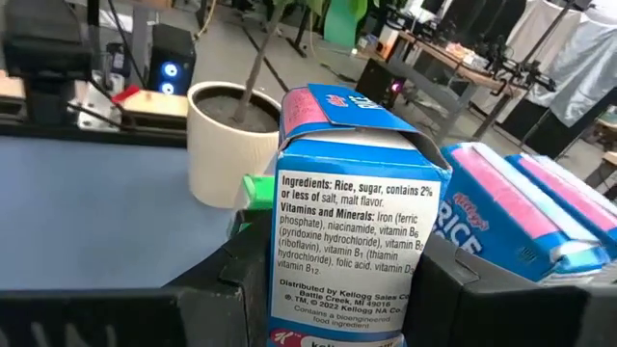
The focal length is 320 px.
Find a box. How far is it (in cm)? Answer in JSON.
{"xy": [336, 308], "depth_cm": 8.0}
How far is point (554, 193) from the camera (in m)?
0.17
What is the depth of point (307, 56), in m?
4.46
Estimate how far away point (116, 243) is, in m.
0.35
